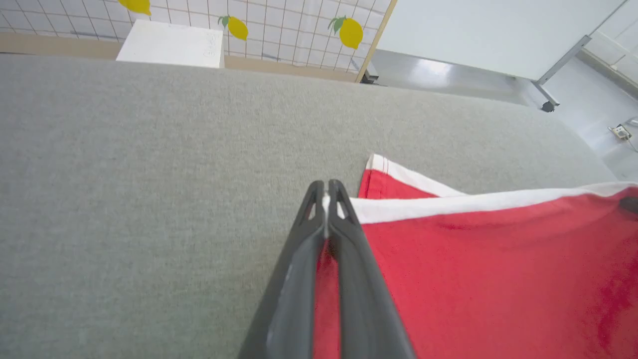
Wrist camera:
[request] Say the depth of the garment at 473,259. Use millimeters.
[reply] 203 millimeters or so.
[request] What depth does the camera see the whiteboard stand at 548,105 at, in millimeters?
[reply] The camera is 1283 millimeters from the whiteboard stand at 548,105.
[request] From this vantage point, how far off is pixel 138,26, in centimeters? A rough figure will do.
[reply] About 60 centimeters.
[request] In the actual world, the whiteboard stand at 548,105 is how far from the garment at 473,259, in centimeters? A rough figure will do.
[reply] It's about 163 centimeters.
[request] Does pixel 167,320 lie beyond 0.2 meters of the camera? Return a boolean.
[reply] false
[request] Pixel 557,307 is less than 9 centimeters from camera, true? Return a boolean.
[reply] false
